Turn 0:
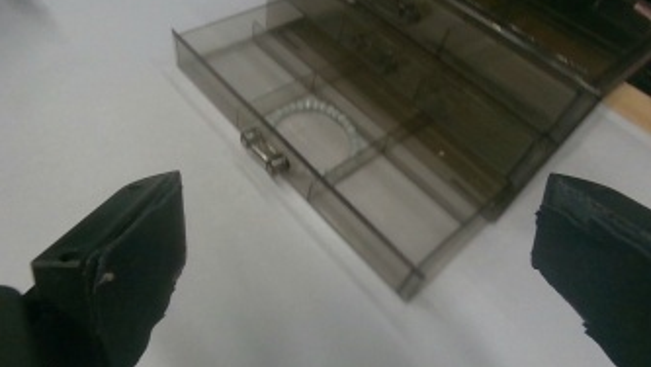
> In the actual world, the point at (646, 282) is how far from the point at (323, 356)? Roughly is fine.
0.16 m
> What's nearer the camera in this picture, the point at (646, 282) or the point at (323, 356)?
the point at (646, 282)
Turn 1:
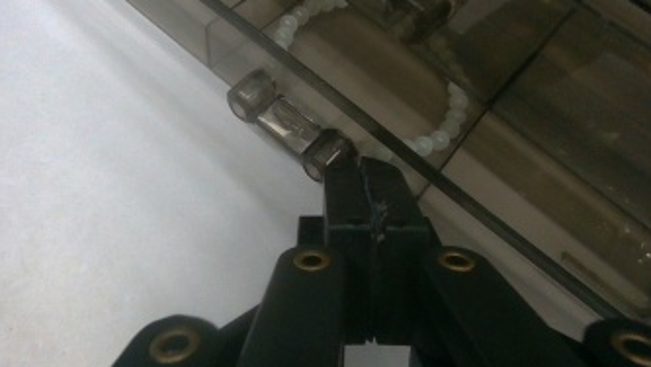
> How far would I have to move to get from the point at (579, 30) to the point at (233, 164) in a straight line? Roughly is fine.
0.09 m
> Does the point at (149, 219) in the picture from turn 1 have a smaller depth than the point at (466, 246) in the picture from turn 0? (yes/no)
yes
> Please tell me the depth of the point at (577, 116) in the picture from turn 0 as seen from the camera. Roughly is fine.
0.20 m
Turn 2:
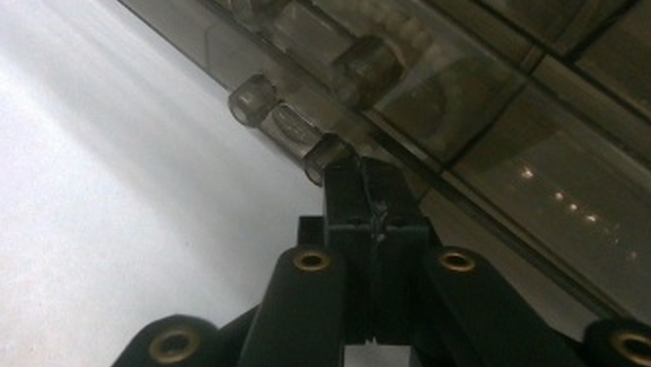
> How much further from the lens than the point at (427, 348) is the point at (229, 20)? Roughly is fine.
0.04 m
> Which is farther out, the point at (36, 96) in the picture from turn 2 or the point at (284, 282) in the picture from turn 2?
the point at (36, 96) in the picture from turn 2
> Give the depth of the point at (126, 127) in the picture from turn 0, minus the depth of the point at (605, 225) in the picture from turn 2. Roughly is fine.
0.19 m
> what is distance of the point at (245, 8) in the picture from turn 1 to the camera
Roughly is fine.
0.14 m
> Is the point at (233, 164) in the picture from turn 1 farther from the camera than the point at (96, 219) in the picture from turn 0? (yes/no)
yes
